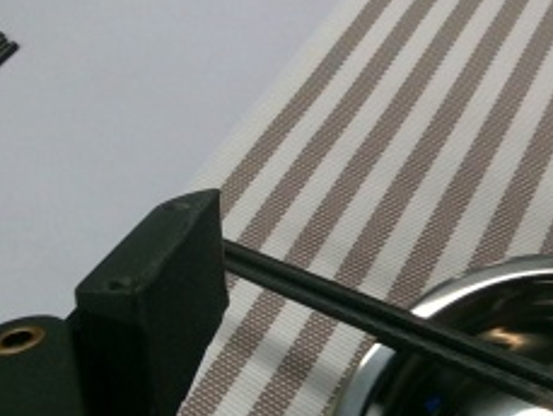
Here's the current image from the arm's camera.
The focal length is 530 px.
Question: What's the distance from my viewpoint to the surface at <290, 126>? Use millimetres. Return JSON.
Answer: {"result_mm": 253}

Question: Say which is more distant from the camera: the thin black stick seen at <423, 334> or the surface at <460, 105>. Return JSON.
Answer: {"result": "surface at <460, 105>"}

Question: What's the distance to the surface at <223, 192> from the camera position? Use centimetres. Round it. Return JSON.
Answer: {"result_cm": 24}

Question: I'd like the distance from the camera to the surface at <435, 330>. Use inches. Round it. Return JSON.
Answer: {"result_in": 5}

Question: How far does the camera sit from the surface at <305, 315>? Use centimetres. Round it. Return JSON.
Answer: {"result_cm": 21}

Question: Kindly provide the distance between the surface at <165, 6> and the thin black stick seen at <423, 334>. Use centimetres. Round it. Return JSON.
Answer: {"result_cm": 26}

